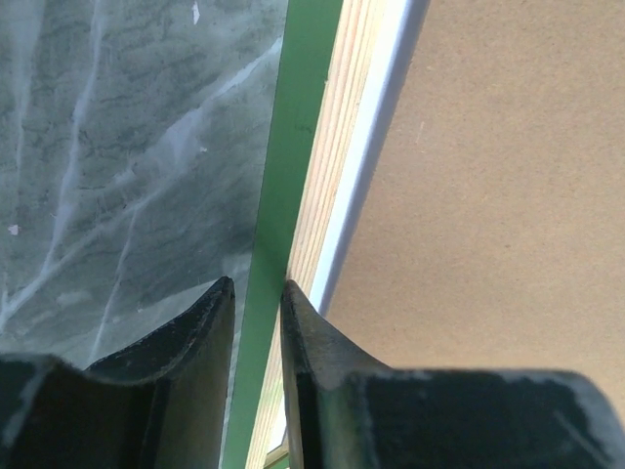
<question>please estimate depth for the board at (525, 195)
Answer in centimetres.</question>
<answer>18.6</answer>
<question>Which has the larger depth value, the spot at pixel (450, 221) or the spot at pixel (92, 200)?</question>
<answer>spot at pixel (450, 221)</answer>
<question>Camera-to-spot at pixel (5, 106) range? Answer in centimetres.</question>
<answer>8.0</answer>
